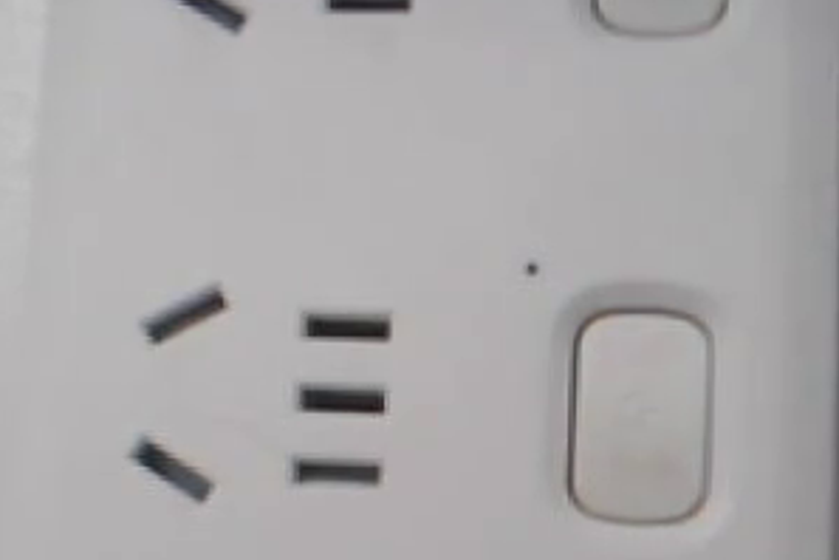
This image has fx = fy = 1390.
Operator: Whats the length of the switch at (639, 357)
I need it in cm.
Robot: 1.7 centimetres
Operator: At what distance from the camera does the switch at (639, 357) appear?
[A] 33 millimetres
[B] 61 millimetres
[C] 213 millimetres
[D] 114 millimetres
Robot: D
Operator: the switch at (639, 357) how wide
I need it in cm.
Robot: 1.1 centimetres
